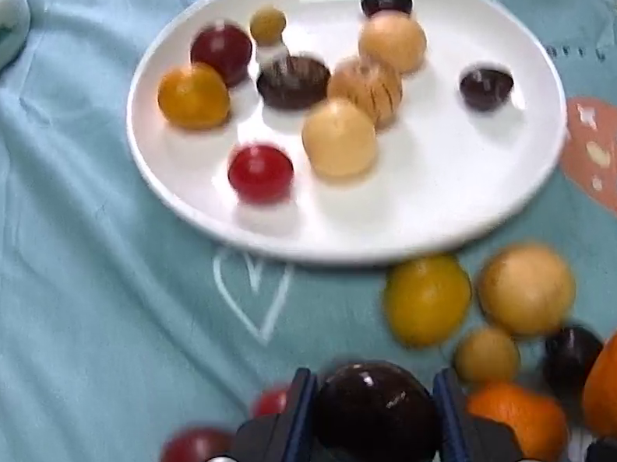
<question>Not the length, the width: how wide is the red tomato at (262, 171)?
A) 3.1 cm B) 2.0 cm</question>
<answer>A) 3.1 cm</answer>
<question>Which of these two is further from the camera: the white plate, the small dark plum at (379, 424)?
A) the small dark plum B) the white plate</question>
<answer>B) the white plate</answer>
